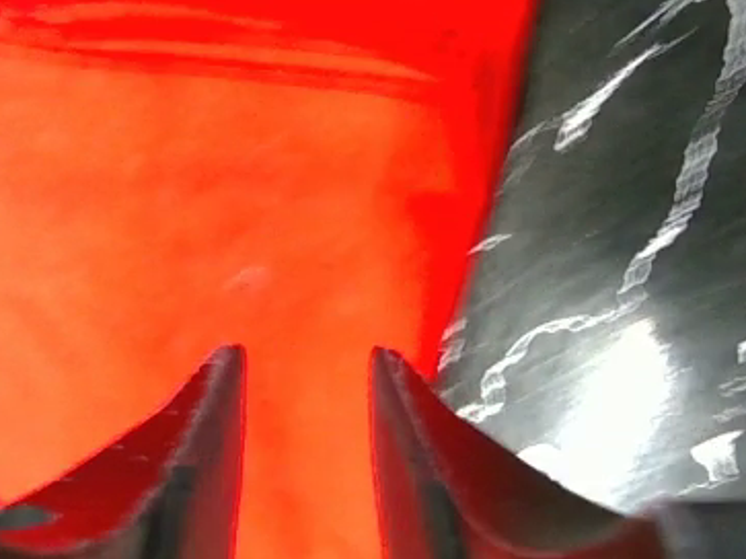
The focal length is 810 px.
Q: Relative to where the hand is now, is the red cloth at (x=171, y=19) left or right?
A: Left.
Q: Robot self-check: advance 2.1 inches in gripper direction; still short of the red cloth at (x=171, y=19)? Yes or no?
A: Yes.
